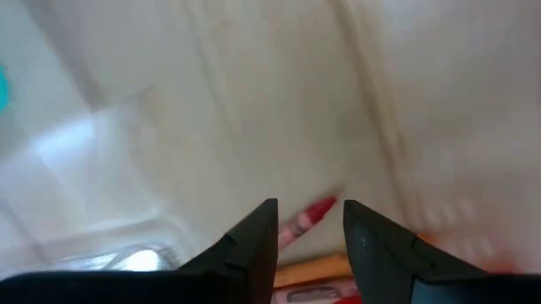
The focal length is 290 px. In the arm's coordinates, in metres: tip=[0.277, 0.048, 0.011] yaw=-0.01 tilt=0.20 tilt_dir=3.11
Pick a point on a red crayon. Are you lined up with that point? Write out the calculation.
Red crayon: pixel (307, 218)
Going straight down, the gripper lands at: (317, 189)
Offset right in the picture ~ -0.004 m
Offset up in the picture ~ -0.013 m
Picture right, in the arm's axes = (cos(yaw), sin(yaw)) = (cos(-0.01), sin(-0.01)) = (1.000, -0.010)
Picture up, in the arm's axes = (-sin(yaw), cos(yaw)) = (0.010, 1.000)
Move = offset right * picture right + offset up * picture up = -0.004 * (1.000, -0.010) + (-0.013) * (0.010, 1.000) = (-0.004, -0.013) m
Goal = tip + move = (0.277, 0.048) + (-0.004, -0.013) = (0.273, 0.035) m
Length of the move = sqrt((-0.004)**2 + (-0.013)**2) = 0.014 m
Lined up (within 0.02 m)? 0.014 < 0.02, so yes
